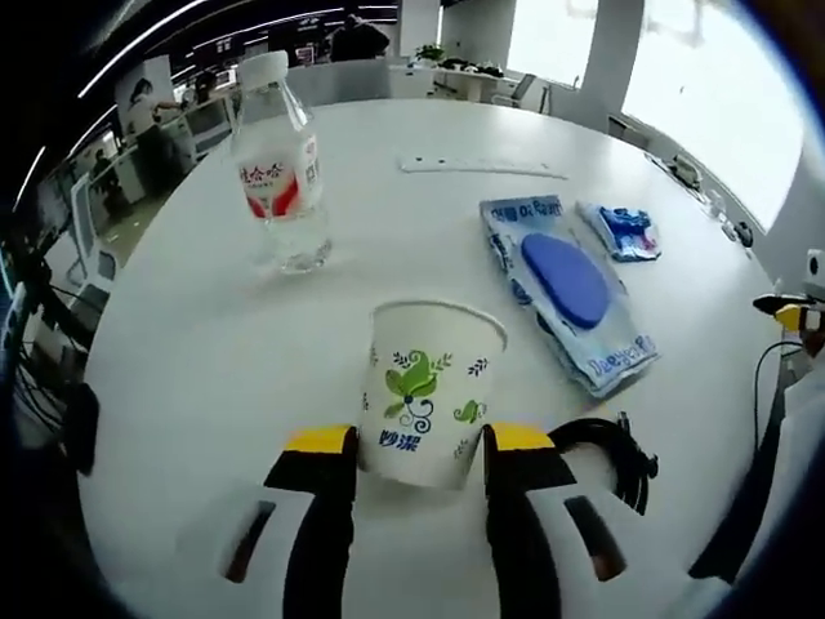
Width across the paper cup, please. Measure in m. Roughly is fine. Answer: 0.05 m
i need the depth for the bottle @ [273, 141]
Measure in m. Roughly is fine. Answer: 0.12 m
